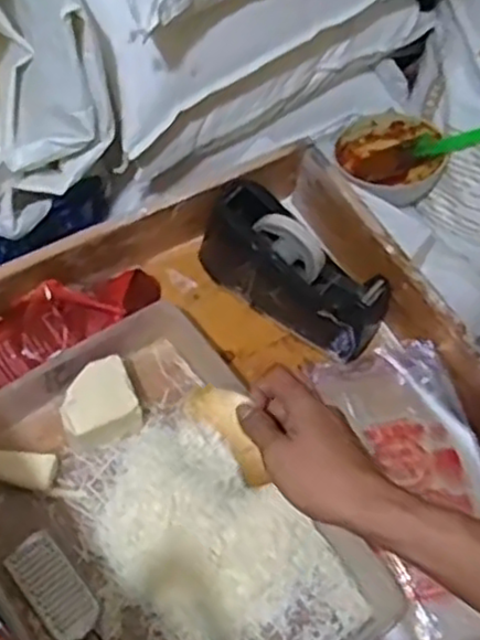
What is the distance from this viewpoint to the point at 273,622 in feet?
2.237

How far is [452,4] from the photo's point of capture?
3.284ft

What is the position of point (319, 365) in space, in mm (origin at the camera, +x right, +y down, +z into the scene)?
(79, 48, 806)

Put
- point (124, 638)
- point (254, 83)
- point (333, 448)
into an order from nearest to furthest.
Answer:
point (333, 448), point (124, 638), point (254, 83)

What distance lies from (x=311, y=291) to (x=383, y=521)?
305 mm

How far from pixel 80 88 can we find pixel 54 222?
22.0 cm

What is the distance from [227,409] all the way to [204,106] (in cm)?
43.8

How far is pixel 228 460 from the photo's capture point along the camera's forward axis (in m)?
0.615

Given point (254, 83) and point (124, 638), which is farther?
point (254, 83)

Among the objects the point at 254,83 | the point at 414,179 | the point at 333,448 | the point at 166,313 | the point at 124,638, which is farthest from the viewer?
the point at 414,179

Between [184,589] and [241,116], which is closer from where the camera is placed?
[184,589]

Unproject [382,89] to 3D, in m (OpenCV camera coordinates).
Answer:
(0.197, -0.327, 1.104)

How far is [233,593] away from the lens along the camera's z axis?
684 millimetres

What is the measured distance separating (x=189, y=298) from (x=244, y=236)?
0.109 metres

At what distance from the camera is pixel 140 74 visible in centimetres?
81.4

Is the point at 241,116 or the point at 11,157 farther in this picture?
the point at 241,116

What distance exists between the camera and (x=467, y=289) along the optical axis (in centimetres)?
106.9

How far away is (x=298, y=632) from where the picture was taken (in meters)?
0.685

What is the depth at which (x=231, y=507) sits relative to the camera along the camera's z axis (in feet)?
2.401

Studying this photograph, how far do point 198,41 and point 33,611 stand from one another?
1.955ft

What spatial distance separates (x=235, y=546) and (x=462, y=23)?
0.705 metres

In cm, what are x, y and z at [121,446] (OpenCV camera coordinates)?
(-12.0, 12.7, 75.0)

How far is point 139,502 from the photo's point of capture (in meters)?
0.718
